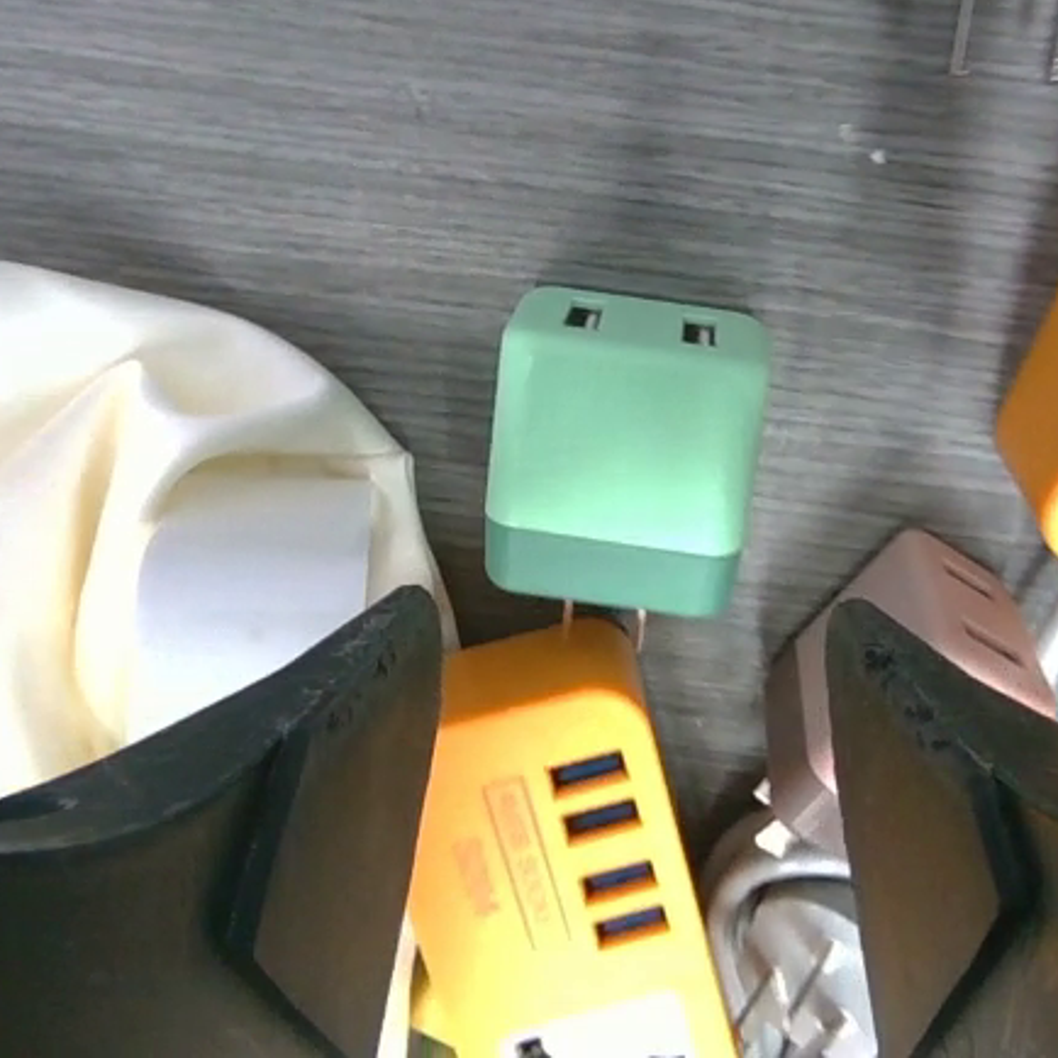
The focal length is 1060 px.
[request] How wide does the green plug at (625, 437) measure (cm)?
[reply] 4.0 cm wide.
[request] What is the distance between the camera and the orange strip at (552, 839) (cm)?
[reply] That's 17.7 cm.
